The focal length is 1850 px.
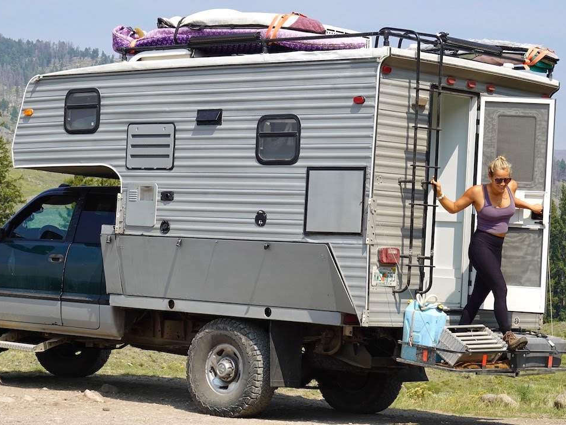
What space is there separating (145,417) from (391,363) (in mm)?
2482

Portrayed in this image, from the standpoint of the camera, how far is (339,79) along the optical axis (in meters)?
16.6

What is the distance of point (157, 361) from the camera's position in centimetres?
4098

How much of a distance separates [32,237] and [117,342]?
1.61m

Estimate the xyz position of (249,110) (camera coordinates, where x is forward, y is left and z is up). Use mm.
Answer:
(17622, 323, 975)

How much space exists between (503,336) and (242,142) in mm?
3375

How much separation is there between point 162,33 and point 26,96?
2063mm

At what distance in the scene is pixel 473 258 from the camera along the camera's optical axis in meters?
16.5

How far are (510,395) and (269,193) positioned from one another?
1521 centimetres

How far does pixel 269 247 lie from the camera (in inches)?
675

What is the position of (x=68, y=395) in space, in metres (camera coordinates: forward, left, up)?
(20.13, 2.34, -2.00)

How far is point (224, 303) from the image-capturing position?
1779 cm

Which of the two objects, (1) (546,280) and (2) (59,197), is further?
(2) (59,197)

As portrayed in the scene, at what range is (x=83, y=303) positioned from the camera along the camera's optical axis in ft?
64.6

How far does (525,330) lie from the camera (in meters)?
17.2

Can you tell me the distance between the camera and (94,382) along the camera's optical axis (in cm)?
2343

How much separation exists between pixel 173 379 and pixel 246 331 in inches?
341

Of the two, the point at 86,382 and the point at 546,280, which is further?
the point at 86,382

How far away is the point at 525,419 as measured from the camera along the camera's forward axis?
19.8 metres

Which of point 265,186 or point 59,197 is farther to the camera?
point 59,197

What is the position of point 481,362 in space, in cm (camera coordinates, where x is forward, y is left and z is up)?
(1560, -167, -126)
